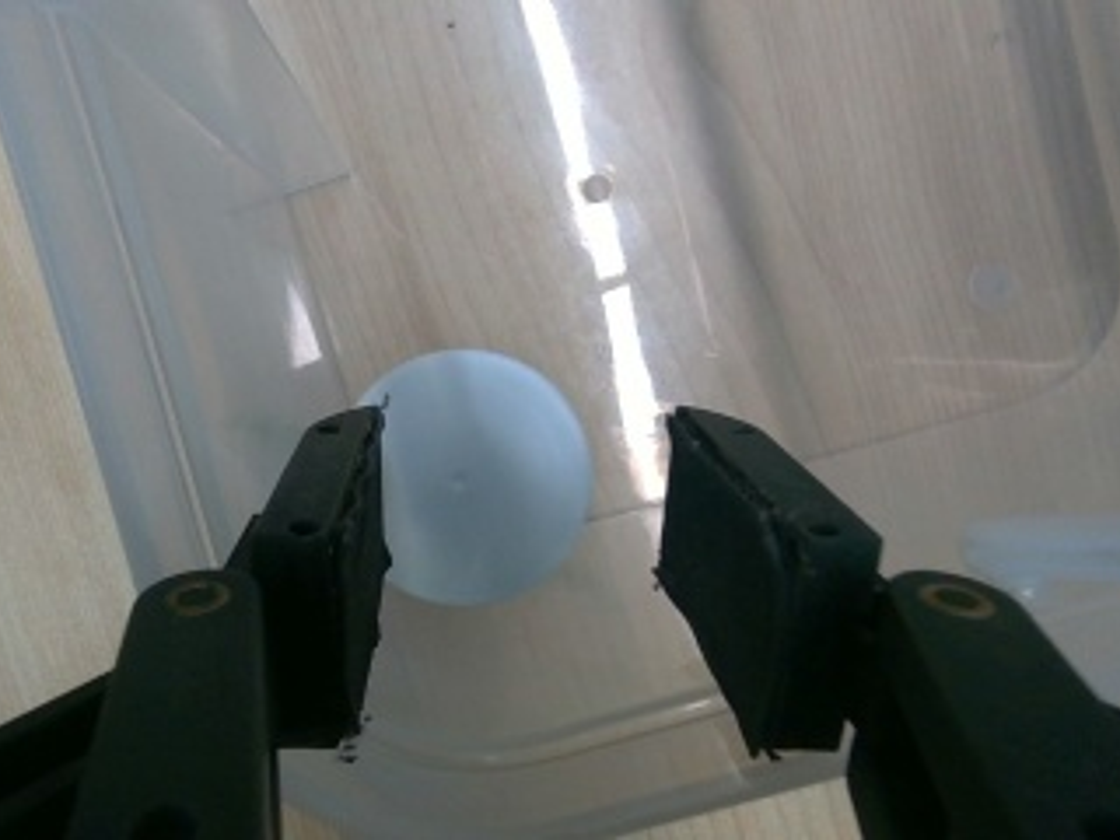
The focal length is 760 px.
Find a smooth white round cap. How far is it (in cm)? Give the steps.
Location: (484, 449)
Edges: (463, 352), (502, 597)
Span in pixels = sqrt((502 - 463)**2 + (597 - 352)**2) = 248 px
Real span ~ 5.6 cm
Distance = focal length * real span / span in pixels = 760 * 5.6 / 248 = 17.2 cm
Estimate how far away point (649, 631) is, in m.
0.178
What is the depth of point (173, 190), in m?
0.173
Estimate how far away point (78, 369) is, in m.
0.177
